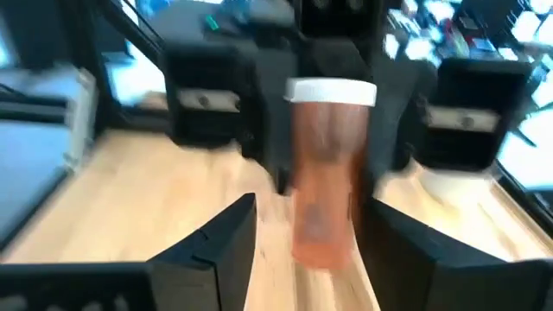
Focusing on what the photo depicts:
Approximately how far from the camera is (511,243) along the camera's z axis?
409mm

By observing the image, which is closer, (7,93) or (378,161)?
(378,161)

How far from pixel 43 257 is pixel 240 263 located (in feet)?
1.125

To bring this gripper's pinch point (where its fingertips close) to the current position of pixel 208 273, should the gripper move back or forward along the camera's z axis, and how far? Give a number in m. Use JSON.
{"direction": "back", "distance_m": 0.054}

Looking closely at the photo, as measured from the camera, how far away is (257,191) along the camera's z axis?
42.8 cm

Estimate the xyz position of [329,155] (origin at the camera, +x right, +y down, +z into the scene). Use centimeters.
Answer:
(1.6, 0.0, 9.4)

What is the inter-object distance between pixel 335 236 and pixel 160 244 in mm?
301

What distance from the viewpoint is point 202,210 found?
38.3 centimetres

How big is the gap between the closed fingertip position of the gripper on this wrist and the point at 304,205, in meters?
0.014

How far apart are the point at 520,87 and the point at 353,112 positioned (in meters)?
0.111

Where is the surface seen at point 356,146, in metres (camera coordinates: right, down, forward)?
(0.025, -0.003, 0.094)

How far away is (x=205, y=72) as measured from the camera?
154mm

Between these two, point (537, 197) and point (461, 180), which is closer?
point (461, 180)

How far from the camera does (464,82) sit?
0.138 meters

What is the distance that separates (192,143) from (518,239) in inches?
19.55

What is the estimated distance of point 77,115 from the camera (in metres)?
0.418

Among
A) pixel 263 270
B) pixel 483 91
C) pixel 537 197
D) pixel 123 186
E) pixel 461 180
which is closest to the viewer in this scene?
pixel 483 91

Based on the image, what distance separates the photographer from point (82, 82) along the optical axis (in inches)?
16.71

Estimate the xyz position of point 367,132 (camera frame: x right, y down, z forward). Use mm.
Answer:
(30, -8, 98)

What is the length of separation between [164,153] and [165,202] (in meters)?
0.115

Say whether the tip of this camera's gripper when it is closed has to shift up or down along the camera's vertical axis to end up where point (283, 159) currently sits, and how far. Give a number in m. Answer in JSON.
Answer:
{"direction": "up", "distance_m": 0.017}

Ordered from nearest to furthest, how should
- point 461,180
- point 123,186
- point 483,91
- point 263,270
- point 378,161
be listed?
point 378,161, point 483,91, point 263,270, point 123,186, point 461,180

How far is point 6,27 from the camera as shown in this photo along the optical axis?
1.974 m

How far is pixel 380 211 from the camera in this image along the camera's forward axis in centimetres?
8.6

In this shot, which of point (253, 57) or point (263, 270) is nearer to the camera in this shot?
point (253, 57)

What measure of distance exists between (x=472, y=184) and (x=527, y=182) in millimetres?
161

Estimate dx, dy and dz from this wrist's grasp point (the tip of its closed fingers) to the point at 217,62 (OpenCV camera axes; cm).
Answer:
(-4.5, -6.9, 4.1)
